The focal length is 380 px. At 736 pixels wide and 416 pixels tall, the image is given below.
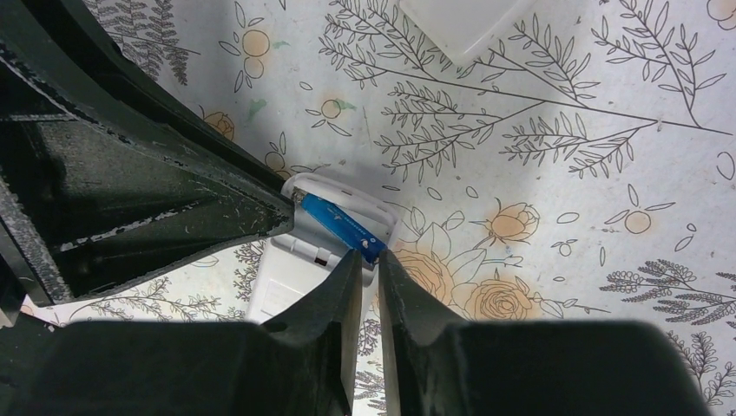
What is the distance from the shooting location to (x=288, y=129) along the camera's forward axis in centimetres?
16.8

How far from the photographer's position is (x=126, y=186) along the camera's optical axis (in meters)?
0.121

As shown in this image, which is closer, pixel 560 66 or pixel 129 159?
pixel 129 159

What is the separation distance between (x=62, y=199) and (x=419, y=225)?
12.9 centimetres

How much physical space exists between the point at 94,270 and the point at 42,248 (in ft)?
0.077

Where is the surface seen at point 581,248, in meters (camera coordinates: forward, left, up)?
(0.154, -0.087, -0.015)

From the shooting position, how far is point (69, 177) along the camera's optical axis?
0.369 feet

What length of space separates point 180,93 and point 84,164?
0.075m

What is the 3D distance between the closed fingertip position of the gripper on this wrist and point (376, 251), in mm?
6

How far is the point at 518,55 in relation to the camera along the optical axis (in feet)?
0.458

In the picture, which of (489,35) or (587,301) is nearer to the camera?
(489,35)

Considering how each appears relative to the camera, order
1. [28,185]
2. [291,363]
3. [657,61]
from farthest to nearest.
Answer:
[657,61] > [28,185] > [291,363]

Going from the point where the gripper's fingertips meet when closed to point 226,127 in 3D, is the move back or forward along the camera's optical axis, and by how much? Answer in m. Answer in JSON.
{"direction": "forward", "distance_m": 0.025}

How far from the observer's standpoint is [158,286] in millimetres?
211

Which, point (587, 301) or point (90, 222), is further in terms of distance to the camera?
point (587, 301)

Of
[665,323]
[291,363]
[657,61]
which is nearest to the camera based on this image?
[291,363]

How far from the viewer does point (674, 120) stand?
13.4 cm

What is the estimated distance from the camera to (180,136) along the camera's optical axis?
0.124 m

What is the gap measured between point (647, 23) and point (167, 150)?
16.5 centimetres

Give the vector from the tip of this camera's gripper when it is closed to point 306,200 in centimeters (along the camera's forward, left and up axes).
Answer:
(1.1, 2.7, 2.3)

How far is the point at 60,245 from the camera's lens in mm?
112

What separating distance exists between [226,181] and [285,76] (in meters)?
0.057

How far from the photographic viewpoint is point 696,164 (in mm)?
137

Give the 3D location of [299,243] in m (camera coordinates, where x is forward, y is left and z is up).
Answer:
(0.166, 0.032, -0.014)

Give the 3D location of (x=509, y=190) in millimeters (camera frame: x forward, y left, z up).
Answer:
(154, -57, 9)

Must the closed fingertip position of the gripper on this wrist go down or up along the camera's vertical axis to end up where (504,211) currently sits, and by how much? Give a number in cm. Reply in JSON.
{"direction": "up", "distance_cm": 1.9}

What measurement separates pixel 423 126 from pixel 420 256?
58 mm
